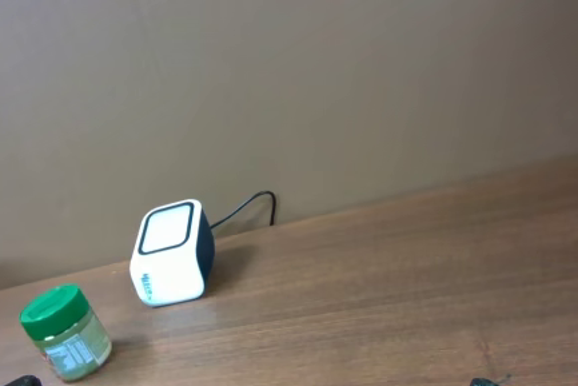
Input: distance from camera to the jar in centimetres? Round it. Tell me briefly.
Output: The z-distance from the camera to the jar is 43 cm.
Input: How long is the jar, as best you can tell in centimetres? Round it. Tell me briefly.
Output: The longest side of the jar is approximately 10 cm.
